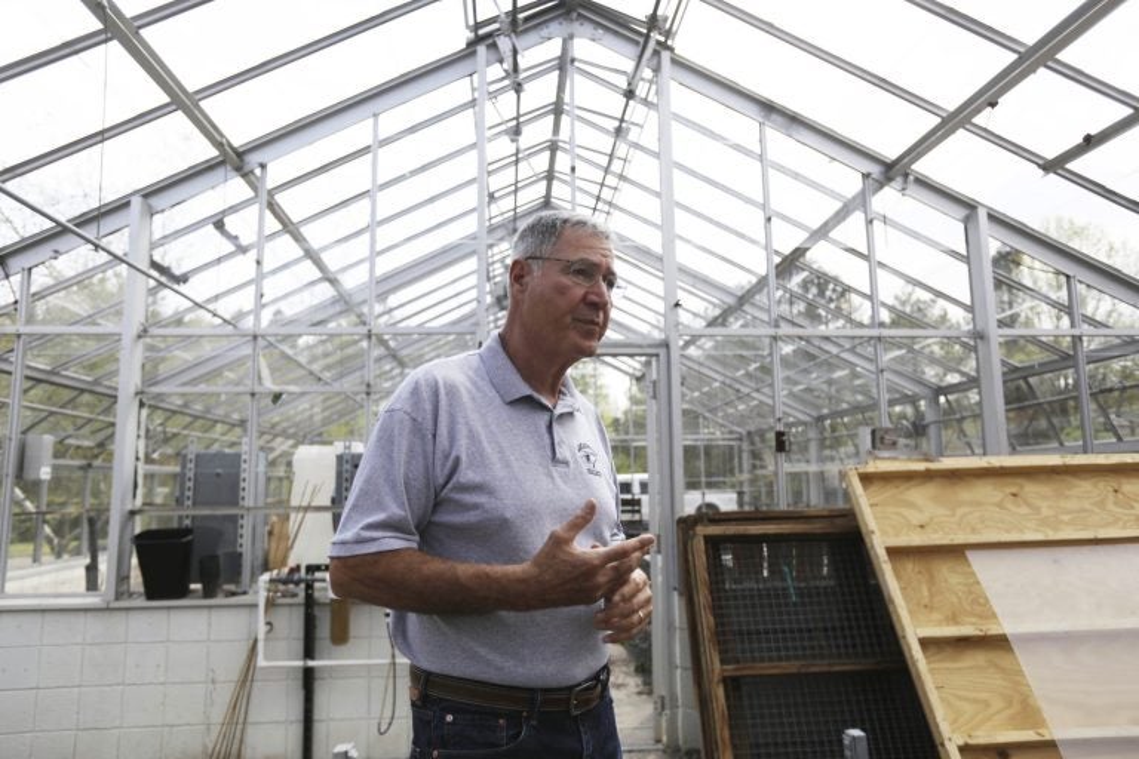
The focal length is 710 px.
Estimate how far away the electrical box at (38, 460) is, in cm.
460.2
